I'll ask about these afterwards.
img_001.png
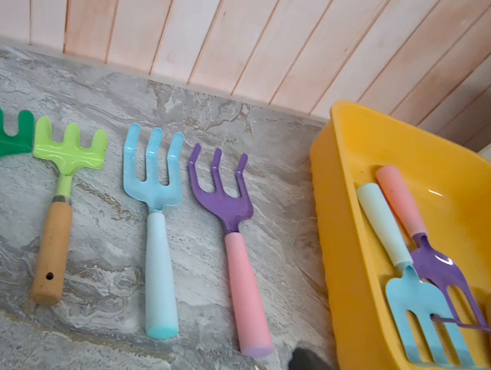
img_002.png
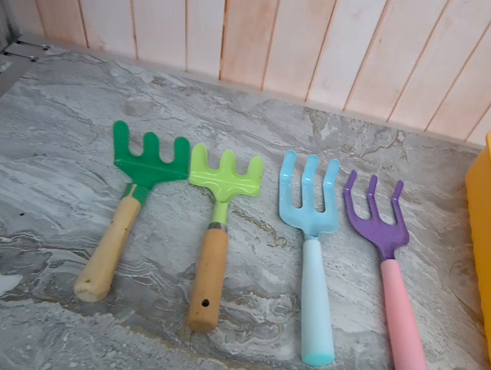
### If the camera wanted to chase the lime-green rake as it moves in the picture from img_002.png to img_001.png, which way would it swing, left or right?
left

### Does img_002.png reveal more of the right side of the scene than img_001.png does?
no

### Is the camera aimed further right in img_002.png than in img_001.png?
no

